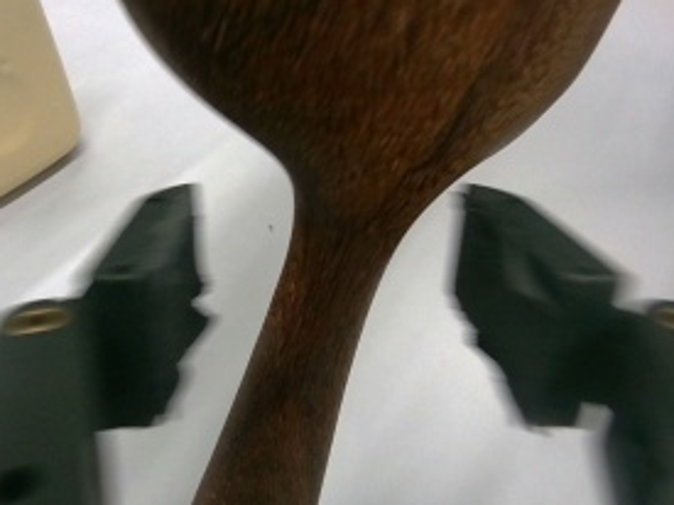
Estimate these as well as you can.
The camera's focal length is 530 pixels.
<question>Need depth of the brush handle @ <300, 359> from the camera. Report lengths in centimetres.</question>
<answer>9.2</answer>
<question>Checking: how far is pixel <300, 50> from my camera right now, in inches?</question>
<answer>2.6</answer>
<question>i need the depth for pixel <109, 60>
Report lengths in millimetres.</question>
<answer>310</answer>
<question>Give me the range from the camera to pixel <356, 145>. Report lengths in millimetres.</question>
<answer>76</answer>
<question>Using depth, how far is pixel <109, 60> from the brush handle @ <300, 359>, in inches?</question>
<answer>11.4</answer>
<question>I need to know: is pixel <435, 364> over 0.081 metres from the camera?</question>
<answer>Yes</answer>
